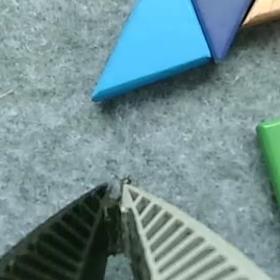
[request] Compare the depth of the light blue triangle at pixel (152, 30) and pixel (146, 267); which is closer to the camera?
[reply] pixel (146, 267)
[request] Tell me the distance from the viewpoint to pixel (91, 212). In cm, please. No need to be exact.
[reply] 12
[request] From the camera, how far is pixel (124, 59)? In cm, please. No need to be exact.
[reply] 13
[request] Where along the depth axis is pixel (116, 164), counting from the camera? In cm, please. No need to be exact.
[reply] 13
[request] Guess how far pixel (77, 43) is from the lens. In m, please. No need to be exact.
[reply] 0.14
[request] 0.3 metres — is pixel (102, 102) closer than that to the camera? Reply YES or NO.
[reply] YES
